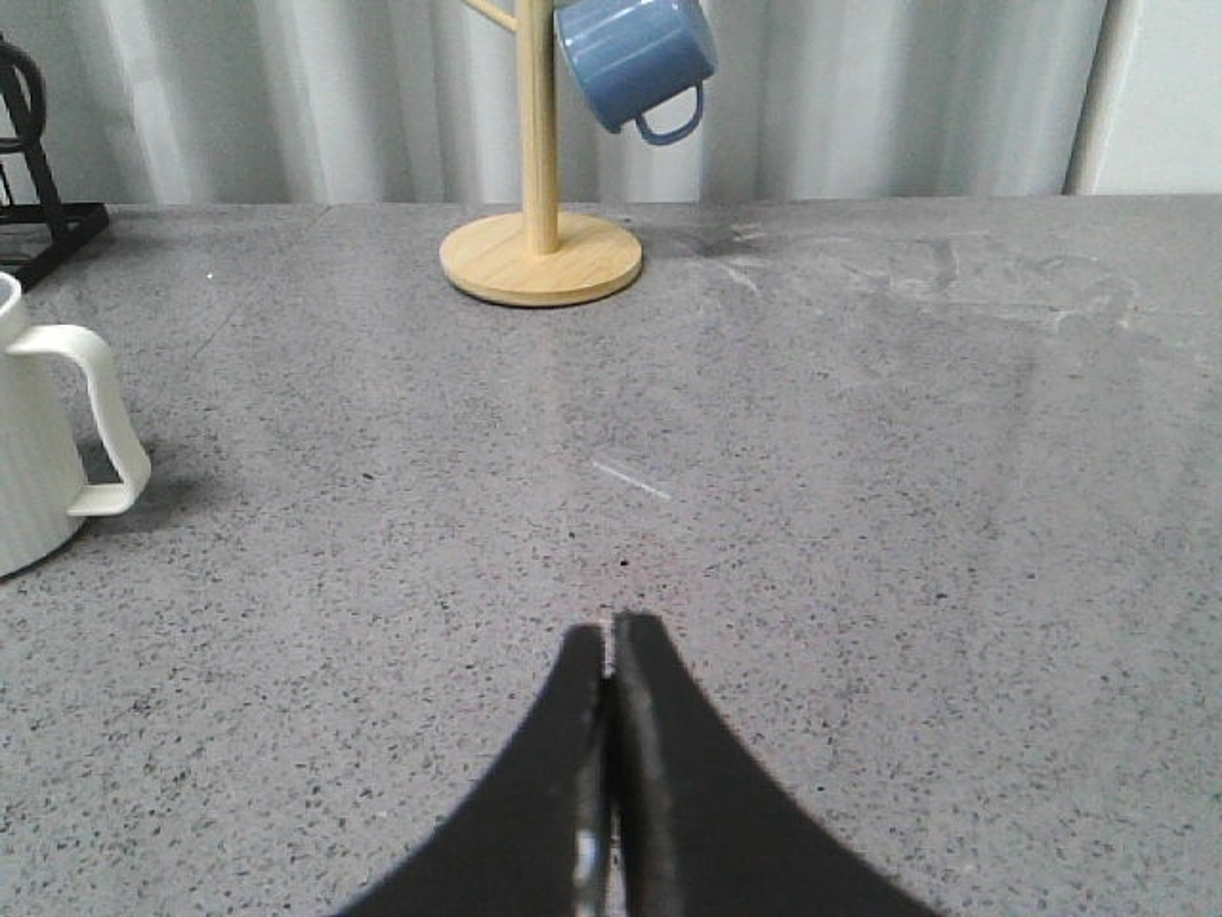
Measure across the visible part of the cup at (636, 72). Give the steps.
Actual span: about 7.7 cm
Opposite edges: (573, 72), (713, 72)
Apparent span = 713 - 573 = 140 px
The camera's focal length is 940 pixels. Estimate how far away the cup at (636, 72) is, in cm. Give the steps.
Distance from the camera = focal length * actual span / apparent span = 940 * 7.7 / 140 = 51.7 cm
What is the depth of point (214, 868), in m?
0.254
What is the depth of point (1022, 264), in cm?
59.1
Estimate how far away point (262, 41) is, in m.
0.675
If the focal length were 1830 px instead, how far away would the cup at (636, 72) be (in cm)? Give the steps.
Distance from the camera = focal length * actual span / apparent span = 1830 * 7.7 / 140 = 100.7 cm
